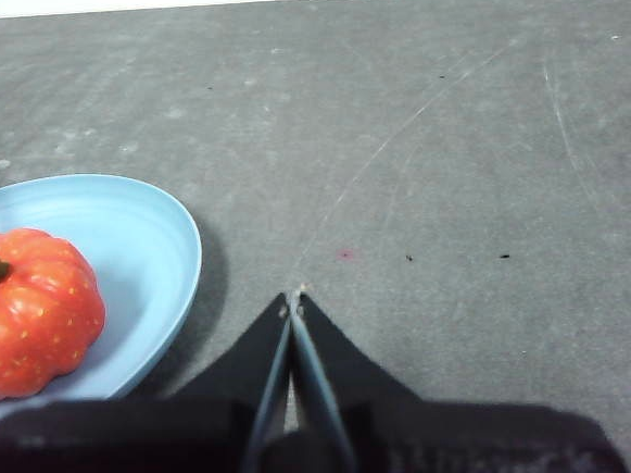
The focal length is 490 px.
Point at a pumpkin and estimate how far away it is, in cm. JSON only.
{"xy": [14, 312], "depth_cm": 20.0}
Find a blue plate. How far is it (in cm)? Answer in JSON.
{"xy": [153, 244], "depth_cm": 30.0}
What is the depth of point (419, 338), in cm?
24.0
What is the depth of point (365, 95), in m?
0.447
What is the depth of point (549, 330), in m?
0.237
